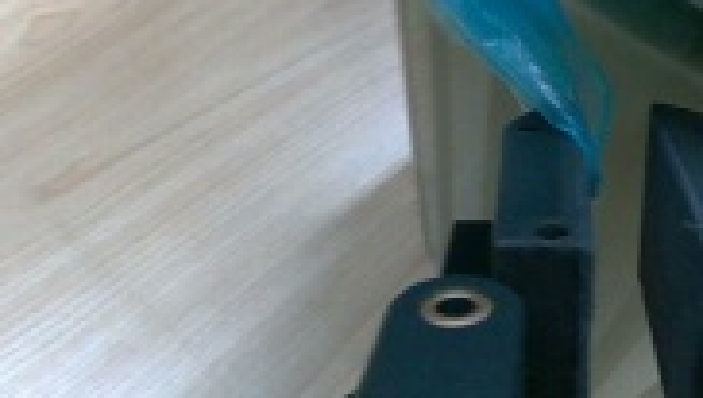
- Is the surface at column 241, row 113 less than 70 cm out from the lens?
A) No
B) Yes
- B)
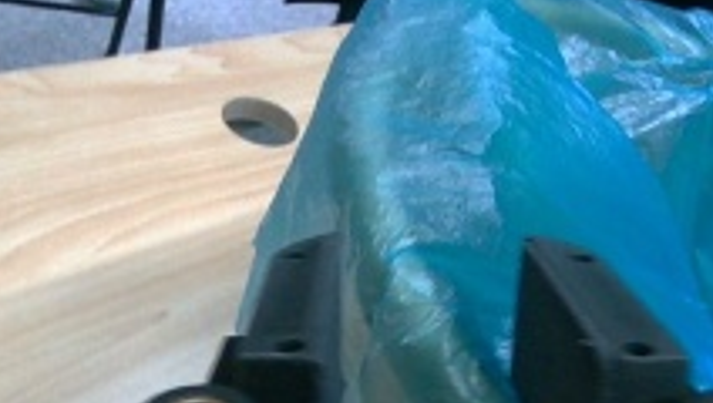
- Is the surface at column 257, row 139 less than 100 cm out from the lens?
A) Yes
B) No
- A)
